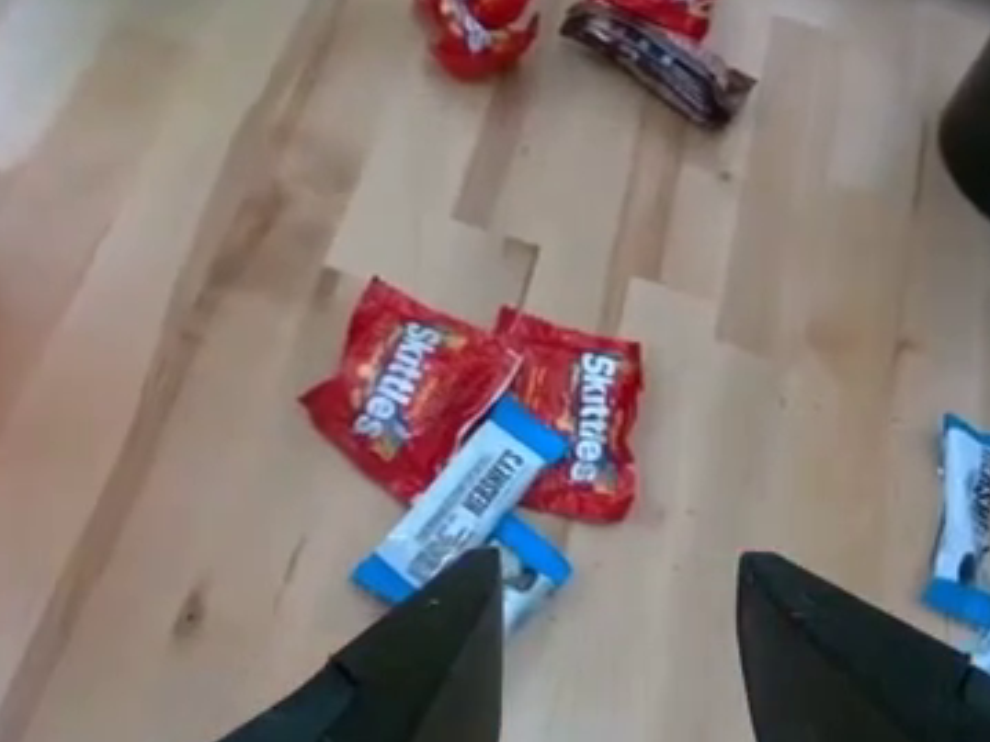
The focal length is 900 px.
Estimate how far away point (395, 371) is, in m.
0.352
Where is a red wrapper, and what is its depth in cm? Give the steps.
Position in the image: (428, 368)
Opposite edges: (359, 468), (448, 319)
Span in pixels = √((448 - 359)² + (468 - 319)²) = 174 px
Real span ≈ 7.3 cm
Distance = focal length × real span / span in pixels = 900 × 7.3 / 174 = 37.8 cm
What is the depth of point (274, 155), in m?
0.400
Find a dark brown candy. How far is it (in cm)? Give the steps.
Position in the image: (685, 75)
Opposite edges: (571, 6), (738, 108)
Span in pixels = √((738 - 571)² + (108 - 6)²) = 196 px
Real span ≈ 9.7 cm
Distance = focal length × real span / span in pixels = 900 × 9.7 / 196 = 44.5 cm
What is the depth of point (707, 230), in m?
0.431
